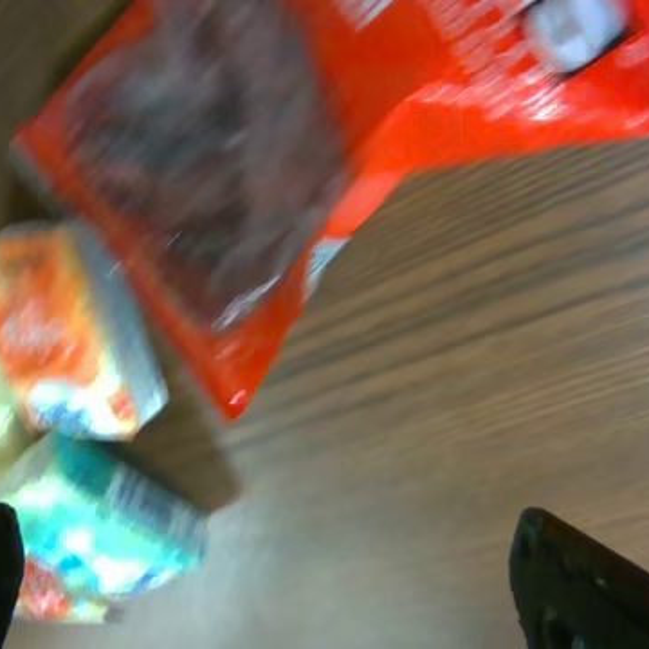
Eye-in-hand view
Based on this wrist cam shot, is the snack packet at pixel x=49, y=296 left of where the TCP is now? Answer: Yes
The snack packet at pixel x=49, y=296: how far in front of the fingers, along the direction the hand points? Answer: 10.4cm
